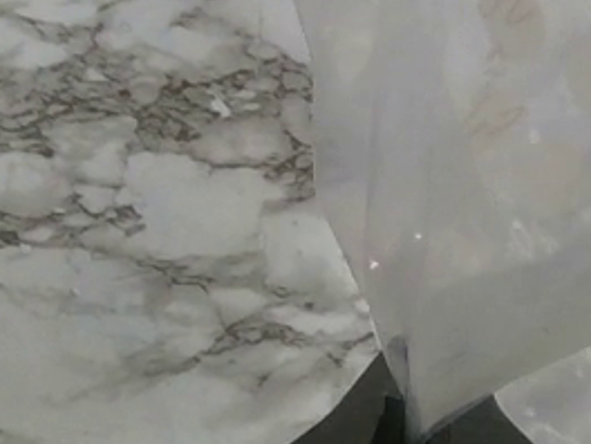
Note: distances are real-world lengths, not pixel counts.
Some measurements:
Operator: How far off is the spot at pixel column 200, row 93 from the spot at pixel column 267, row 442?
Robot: 0.146 m.
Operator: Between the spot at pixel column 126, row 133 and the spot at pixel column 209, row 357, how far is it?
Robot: 0.094 m.
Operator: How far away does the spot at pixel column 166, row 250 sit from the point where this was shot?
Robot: 0.359 m.
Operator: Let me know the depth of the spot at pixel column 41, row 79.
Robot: 0.342 m.
